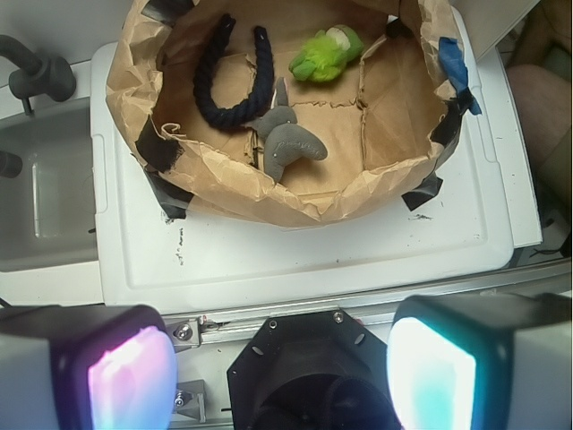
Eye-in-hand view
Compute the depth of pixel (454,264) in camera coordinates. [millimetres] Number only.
275
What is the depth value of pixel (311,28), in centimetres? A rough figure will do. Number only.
30
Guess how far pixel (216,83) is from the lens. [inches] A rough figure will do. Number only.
12
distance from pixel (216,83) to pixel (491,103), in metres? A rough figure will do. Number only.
0.29
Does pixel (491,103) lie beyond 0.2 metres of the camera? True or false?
true
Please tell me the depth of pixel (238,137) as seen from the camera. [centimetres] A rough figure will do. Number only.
29
